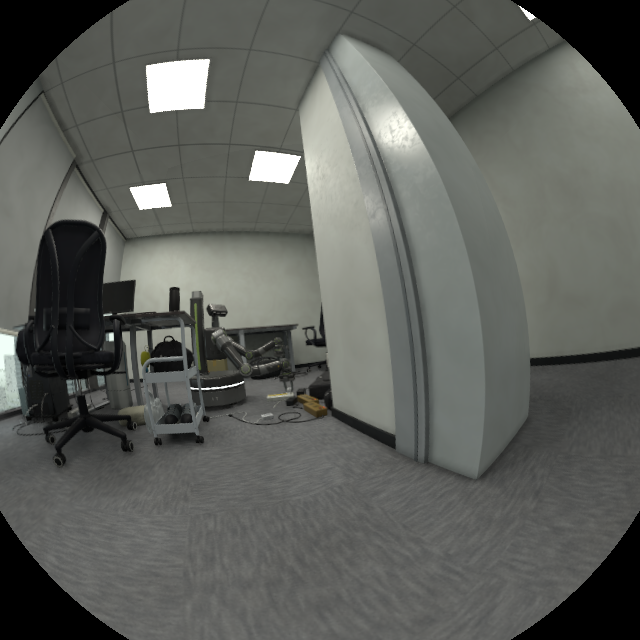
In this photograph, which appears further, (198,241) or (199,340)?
(198,241)

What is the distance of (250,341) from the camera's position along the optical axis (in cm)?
378.3

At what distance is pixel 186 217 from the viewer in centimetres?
305.2

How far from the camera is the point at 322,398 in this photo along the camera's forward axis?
5.388 feet

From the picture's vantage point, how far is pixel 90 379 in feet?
5.825

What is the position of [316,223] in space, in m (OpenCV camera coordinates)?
(-0.022, -0.594, 1.295)

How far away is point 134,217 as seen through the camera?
253.0 cm

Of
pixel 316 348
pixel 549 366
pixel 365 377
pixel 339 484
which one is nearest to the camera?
pixel 339 484

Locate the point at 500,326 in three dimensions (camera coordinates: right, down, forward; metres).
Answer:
(0.519, 0.019, 0.500)

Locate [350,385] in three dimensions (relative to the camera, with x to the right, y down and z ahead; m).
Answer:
(0.148, 0.318, 1.053)

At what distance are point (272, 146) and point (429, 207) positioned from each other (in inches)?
94.64

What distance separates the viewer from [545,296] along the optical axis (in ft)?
3.677

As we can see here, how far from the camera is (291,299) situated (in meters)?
4.179

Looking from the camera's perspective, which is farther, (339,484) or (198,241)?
(198,241)

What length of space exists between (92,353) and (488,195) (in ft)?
6.178

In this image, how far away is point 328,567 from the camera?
0.244m

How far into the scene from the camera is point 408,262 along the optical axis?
642mm

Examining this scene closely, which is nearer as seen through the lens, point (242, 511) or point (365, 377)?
point (242, 511)

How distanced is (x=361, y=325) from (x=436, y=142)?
2.639 feet

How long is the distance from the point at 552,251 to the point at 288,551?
224.9 cm

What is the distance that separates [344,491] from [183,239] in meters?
4.434

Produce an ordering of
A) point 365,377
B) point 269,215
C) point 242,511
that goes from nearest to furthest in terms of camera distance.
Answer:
1. point 242,511
2. point 365,377
3. point 269,215

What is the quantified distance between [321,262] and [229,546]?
131.0cm
